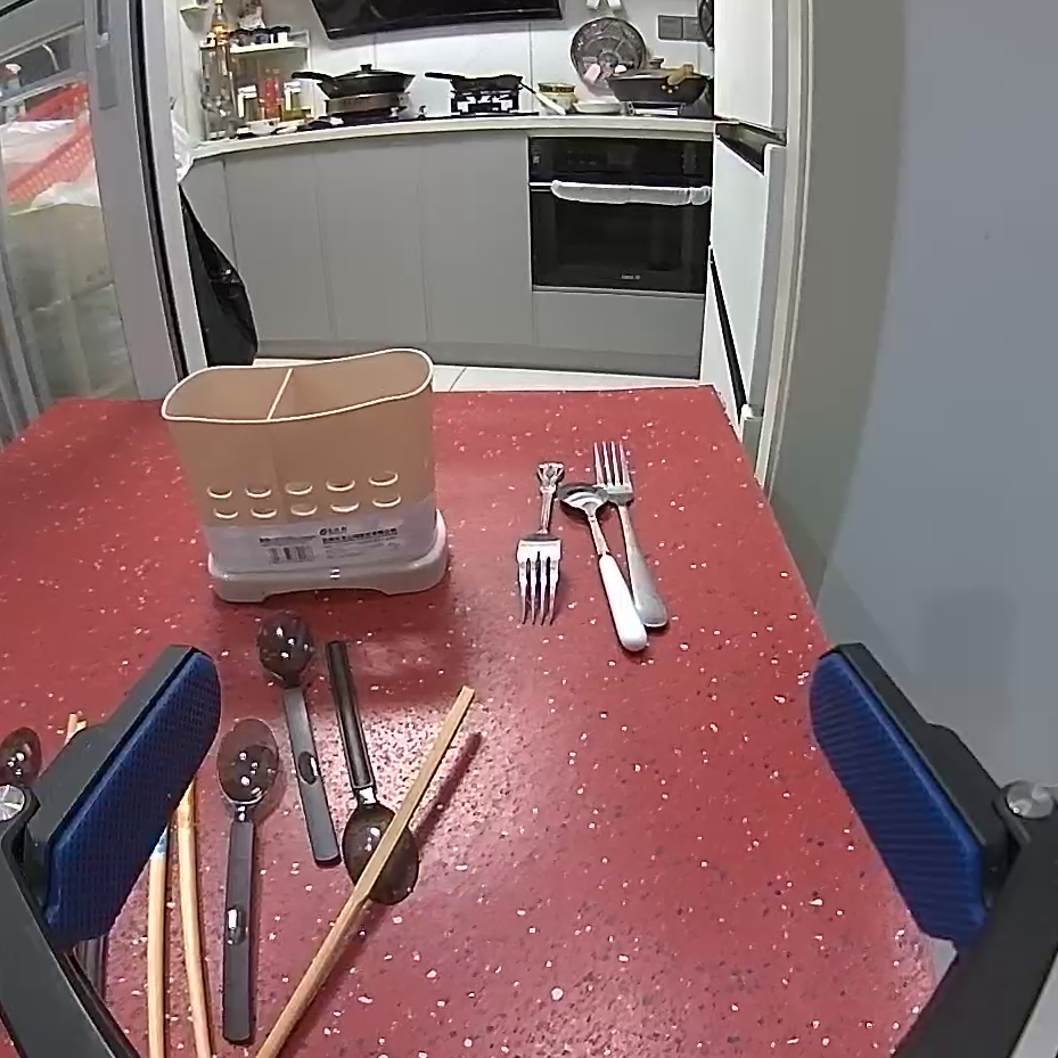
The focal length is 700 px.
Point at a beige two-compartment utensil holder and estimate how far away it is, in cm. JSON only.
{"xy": [316, 491], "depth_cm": 38.9}
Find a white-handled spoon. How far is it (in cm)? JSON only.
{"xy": [608, 559], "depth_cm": 43.8}
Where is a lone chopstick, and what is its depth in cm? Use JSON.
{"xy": [361, 884], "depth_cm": 24.1}
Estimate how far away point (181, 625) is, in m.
0.402
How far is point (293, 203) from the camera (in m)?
2.101
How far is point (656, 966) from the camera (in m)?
0.216
